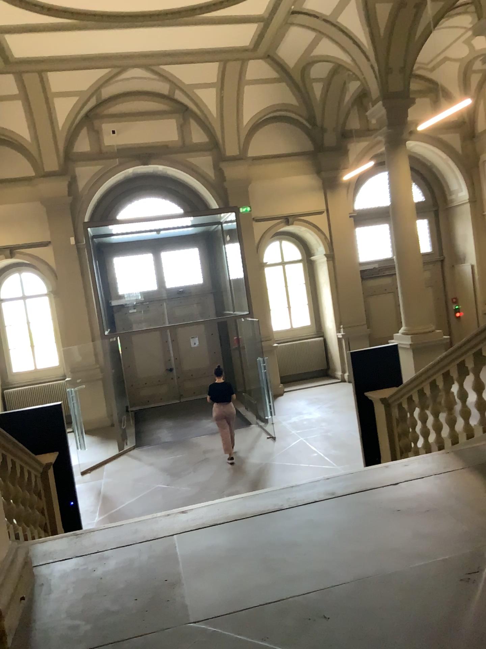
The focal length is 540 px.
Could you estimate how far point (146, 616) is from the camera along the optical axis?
2656mm

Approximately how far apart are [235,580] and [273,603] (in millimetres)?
310

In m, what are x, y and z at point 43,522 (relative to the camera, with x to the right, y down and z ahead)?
(-1.59, 1.58, 4.27)

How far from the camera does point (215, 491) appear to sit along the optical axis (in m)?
4.73

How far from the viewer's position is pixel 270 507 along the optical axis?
12.2 feet

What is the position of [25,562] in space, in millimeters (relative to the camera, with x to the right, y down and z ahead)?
(-1236, 1356, 3051)

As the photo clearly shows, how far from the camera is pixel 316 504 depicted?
3686mm

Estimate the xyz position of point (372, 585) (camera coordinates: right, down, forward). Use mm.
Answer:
(624, 1278, 2627)

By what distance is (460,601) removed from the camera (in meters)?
2.43

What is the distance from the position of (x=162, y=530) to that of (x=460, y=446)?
2.41 m

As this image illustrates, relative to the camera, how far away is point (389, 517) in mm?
3332

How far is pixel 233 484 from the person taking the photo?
4777 mm

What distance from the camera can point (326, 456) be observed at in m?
4.97

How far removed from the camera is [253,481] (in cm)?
474
